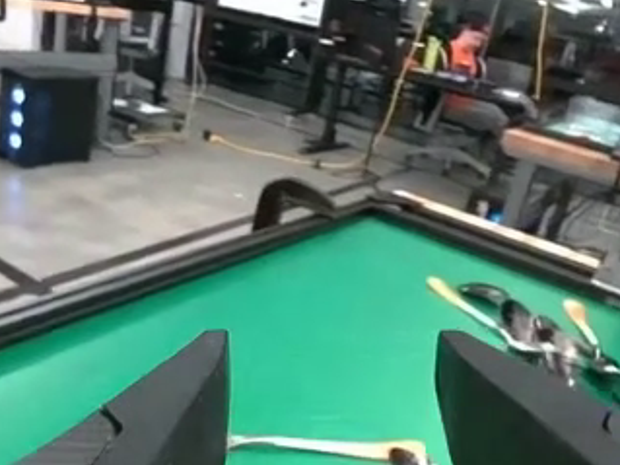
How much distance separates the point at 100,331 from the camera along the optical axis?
42.7 centimetres

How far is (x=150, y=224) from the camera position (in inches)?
110.08

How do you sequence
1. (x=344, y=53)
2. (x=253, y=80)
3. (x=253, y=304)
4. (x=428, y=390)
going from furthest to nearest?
(x=253, y=80), (x=344, y=53), (x=253, y=304), (x=428, y=390)

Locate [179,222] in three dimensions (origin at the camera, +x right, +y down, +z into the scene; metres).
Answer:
(-0.608, -0.045, 2.893)

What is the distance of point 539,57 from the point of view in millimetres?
4387

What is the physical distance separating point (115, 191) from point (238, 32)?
3032 mm

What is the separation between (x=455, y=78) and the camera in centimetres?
402.4

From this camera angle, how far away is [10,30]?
344.5cm

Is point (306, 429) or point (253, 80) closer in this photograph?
point (306, 429)

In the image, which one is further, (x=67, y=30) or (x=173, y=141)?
(x=173, y=141)

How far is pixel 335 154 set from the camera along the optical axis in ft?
15.264

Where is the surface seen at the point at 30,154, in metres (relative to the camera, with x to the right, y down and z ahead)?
(-1.422, -0.394, 3.120)

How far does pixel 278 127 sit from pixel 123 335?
15.793 feet

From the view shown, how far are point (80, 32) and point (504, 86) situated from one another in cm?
263.0

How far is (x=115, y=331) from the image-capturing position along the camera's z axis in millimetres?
432

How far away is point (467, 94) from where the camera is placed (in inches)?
159.01

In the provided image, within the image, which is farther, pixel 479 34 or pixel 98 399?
pixel 479 34

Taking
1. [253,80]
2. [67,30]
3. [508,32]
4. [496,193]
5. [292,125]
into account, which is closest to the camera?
[496,193]

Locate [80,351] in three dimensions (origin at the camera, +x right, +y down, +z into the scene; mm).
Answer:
(-150, 77, 400)

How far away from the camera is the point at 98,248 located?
8.097 feet

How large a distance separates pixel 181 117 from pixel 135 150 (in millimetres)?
791

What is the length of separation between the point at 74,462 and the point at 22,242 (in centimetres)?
256.6

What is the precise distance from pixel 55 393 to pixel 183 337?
0.110 metres
